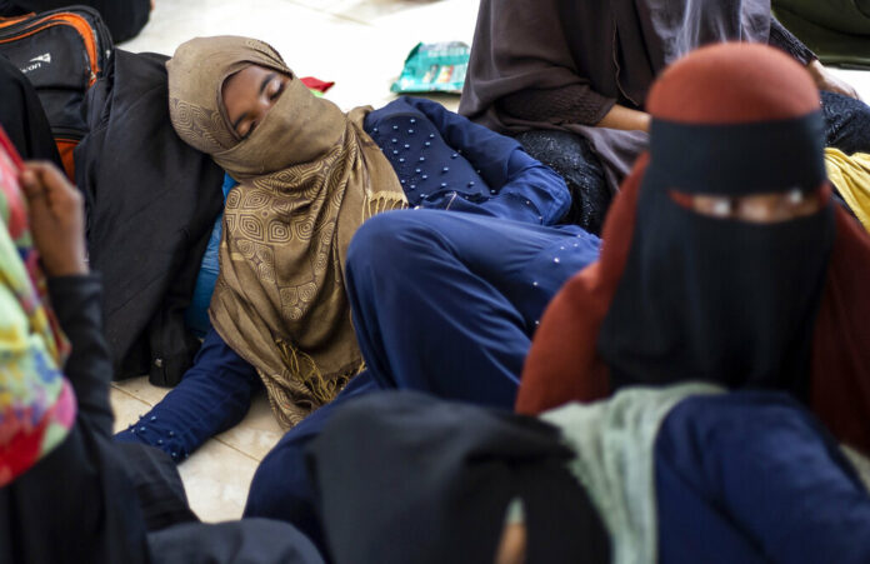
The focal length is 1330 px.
Prompt: Pick the nearer of the green plastic bag and the beige embroidered headscarf.
Response: beige embroidered headscarf

Prompt: Measure the straight-line distance from the green plastic bag at (434, 69) to the beige embroidered headscarf at (283, 220). In metres, please. Number only.
Response: 1.22

